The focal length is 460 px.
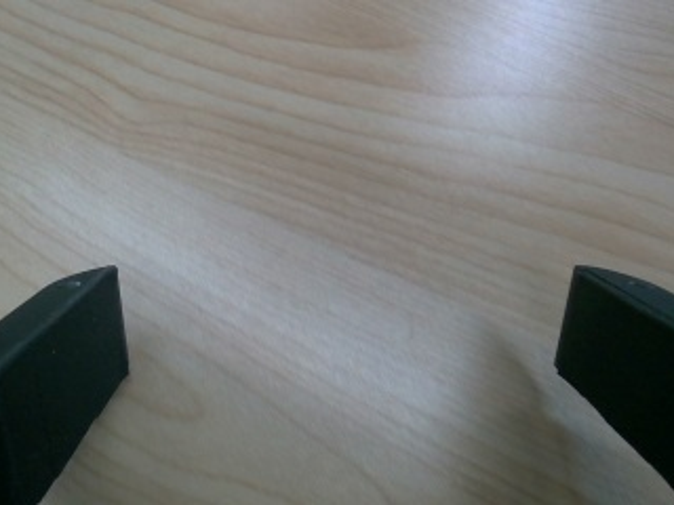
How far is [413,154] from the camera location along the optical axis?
13.0cm

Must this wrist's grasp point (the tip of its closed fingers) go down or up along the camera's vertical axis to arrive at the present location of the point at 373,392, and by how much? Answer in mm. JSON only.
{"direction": "down", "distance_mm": 24}

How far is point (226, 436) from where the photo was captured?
9.1cm

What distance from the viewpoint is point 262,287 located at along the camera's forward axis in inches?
4.19

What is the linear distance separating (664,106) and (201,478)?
0.171 meters

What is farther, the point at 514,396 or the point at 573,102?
the point at 573,102

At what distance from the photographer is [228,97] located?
0.131 meters

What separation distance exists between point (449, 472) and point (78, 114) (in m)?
0.129

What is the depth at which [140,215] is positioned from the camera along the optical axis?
0.110 metres

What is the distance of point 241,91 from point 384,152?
4.6cm

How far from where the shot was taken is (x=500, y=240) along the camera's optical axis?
0.121 metres

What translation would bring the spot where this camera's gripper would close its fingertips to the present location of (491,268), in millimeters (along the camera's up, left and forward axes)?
(3, -38, 4)

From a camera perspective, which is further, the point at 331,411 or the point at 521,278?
the point at 521,278

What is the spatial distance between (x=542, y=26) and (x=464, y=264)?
0.336ft

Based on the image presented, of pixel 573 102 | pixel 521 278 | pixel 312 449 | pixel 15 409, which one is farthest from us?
pixel 573 102

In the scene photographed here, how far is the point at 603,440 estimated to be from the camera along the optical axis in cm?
10.1

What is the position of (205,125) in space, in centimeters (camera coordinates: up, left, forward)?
(3.6, 3.7, 12.6)

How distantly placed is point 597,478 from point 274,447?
6.6cm

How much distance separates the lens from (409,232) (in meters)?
0.119

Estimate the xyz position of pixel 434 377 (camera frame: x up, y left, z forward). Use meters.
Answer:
(-0.028, -0.021, 0.102)

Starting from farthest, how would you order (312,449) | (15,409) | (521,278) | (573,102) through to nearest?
(573,102)
(521,278)
(312,449)
(15,409)

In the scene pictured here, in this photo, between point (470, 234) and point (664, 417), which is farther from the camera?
point (470, 234)

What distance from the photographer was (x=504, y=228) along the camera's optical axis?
12.3cm

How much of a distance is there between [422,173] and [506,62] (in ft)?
0.188

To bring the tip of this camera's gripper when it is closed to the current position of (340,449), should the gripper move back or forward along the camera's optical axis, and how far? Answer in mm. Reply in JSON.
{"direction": "back", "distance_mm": 20}

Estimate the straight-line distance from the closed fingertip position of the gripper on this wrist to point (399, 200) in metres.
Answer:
0.027

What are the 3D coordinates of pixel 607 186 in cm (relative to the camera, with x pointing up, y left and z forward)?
(1.9, -7.6, 13.4)
